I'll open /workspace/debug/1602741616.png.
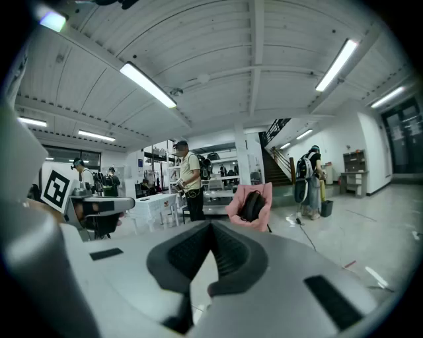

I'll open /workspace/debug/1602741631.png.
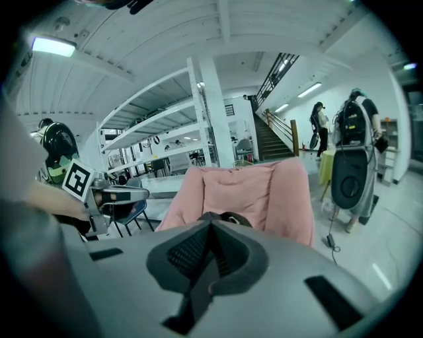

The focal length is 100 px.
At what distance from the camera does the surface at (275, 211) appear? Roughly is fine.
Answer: 0.3 m
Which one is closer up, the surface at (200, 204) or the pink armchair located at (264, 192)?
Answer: The pink armchair located at (264, 192)
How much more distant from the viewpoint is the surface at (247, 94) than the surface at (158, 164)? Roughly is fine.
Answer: 3.0 m
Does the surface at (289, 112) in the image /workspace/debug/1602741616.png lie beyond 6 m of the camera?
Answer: No
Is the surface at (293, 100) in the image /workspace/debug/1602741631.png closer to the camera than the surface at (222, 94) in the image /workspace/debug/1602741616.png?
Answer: No
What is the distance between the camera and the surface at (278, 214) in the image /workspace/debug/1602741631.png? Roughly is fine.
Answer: 0.3 m
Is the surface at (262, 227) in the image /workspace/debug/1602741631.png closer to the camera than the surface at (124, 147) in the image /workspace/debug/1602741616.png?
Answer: Yes
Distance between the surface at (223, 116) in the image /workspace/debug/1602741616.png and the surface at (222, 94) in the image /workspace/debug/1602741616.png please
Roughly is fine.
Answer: 0.9 m
